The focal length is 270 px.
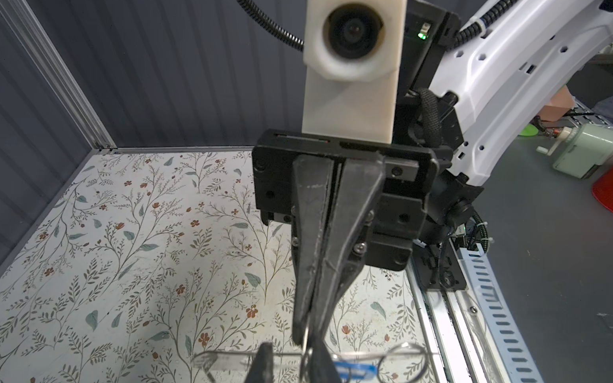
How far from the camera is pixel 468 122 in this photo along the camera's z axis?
259 millimetres

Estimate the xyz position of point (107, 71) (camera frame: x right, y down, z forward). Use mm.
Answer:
(-457, -257, 593)

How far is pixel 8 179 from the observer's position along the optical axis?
1.590 ft

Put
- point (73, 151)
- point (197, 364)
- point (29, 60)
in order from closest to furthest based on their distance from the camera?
point (197, 364) → point (29, 60) → point (73, 151)

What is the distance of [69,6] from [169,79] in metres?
0.20

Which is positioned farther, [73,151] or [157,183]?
[73,151]

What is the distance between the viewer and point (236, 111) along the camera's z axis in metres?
0.66

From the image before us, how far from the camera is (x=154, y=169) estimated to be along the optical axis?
0.61m

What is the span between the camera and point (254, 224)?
1.663 ft

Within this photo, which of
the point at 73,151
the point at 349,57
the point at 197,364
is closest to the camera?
the point at 349,57

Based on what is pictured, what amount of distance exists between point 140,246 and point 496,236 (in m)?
0.64

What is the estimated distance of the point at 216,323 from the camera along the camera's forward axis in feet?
1.27

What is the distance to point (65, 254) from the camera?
1.511 feet

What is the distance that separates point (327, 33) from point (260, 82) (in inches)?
21.64

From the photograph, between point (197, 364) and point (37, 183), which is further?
point (37, 183)

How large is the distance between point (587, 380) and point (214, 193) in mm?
629

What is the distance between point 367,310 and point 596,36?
37.8 centimetres

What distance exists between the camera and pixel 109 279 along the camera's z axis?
1.404 ft

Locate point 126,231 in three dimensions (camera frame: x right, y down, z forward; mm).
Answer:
(-350, 73, 494)

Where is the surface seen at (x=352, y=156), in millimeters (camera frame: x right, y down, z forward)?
(23, -17, 142)

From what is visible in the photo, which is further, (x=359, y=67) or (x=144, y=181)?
(x=144, y=181)

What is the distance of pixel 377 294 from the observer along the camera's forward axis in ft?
1.38

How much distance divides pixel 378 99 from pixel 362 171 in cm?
3.3
